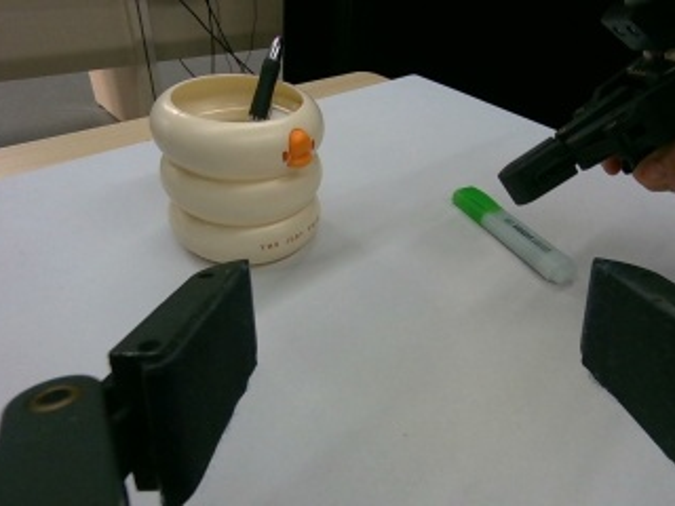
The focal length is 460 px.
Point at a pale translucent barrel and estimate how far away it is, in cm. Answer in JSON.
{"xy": [513, 232], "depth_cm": 35.2}
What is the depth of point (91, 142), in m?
0.451
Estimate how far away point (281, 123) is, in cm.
25.8
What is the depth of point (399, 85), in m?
0.634
